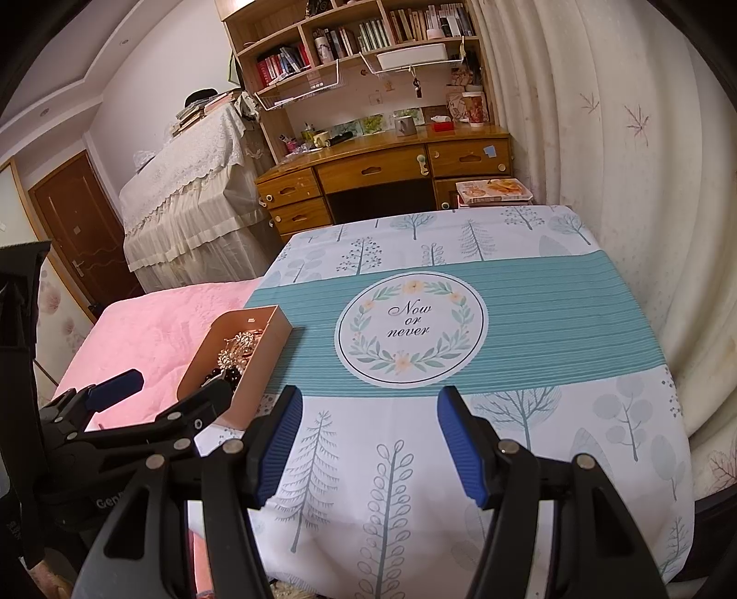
Looking at this photo, what's the depth of the point at <480, 274> in cm? Answer in JSON.
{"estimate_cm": 39.8}
Between the point at <355, 382> and the point at <553, 142>, which is further from where the shot was taken? Answer in JSON.
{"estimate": "point at <553, 142>"}
How much distance separates the camera from the point at <240, 216> in cm? Answer in JSON.
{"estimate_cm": 129.9}
Identify the one closer to the camera: the point at <530, 171> or the point at <406, 390>. Answer in JSON.
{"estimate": "point at <406, 390>"}
How far off is the point at <406, 390> from the point at <480, 274> in cm? Answer in JSON.
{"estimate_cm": 21.5}
what's the real distance the point at <240, 216> to the point at <336, 314>
(Unit: cm) Answer in JSON.
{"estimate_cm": 119.7}
